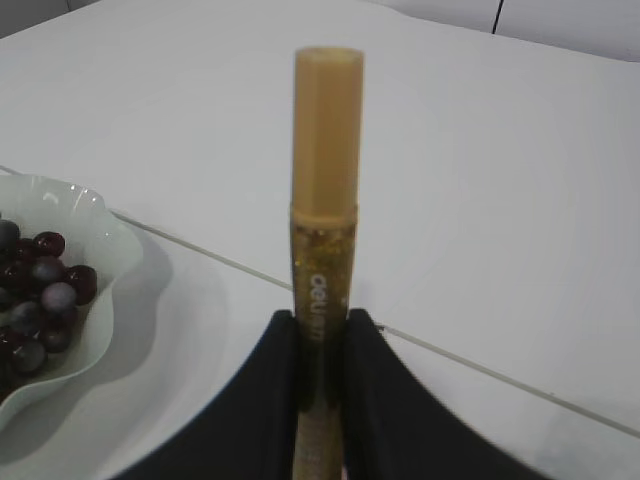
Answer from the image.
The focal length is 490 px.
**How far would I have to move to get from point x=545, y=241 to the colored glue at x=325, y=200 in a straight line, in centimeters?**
35.4 cm

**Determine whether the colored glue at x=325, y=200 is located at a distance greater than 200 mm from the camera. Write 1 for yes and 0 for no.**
0

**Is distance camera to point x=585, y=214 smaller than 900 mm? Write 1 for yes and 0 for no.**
1

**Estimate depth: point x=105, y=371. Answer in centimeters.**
30.3 cm

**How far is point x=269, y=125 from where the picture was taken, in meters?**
0.521 m

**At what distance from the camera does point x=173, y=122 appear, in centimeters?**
51.9 cm

